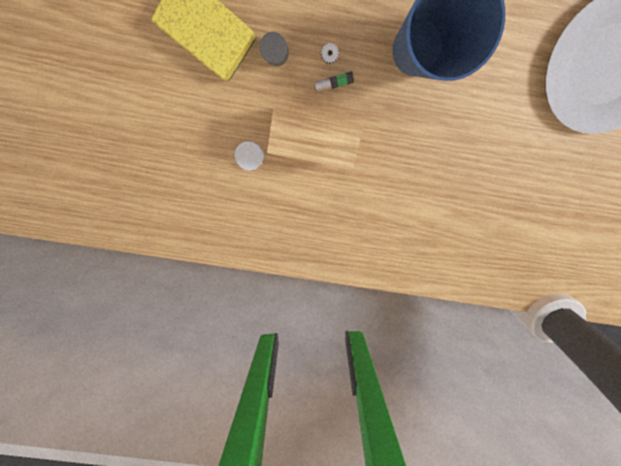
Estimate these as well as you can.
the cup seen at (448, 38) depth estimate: 38 centimeters
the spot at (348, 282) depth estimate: 53 centimeters
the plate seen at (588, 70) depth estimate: 41 centimeters
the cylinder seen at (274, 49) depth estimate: 37 centimeters
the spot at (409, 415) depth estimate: 50 centimeters
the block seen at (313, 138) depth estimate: 36 centimeters
